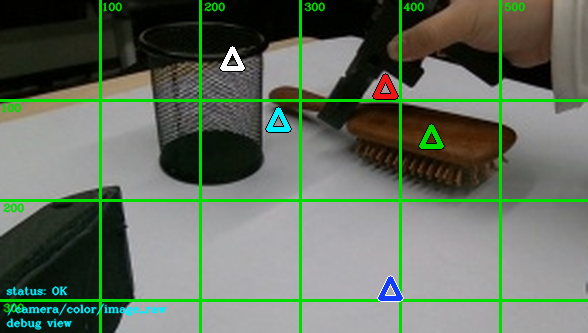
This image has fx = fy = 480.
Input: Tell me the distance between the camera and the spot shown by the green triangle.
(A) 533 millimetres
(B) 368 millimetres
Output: B
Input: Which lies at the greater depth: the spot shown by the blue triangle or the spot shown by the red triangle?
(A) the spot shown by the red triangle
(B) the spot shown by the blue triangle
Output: A
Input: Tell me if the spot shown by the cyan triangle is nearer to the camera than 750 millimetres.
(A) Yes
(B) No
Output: A
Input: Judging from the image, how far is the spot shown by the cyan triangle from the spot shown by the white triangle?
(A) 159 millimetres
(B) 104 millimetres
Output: A
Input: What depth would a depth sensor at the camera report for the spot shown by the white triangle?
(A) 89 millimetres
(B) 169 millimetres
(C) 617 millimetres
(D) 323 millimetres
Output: D
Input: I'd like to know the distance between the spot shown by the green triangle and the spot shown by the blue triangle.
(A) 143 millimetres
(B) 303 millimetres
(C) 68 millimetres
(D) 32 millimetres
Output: A
